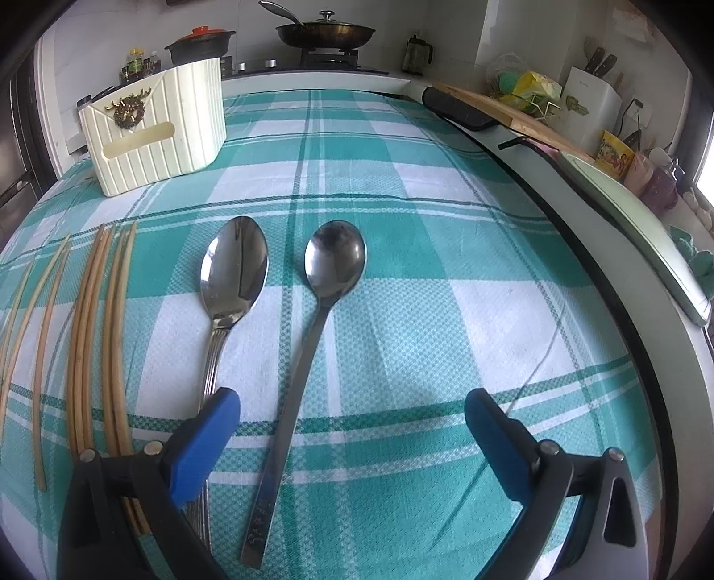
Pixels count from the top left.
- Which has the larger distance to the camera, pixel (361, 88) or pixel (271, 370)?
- Pixel (361, 88)
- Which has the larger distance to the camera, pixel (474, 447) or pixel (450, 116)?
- Pixel (450, 116)
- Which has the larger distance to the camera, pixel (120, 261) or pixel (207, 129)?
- Pixel (207, 129)
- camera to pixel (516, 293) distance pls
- Around 6.6 inches
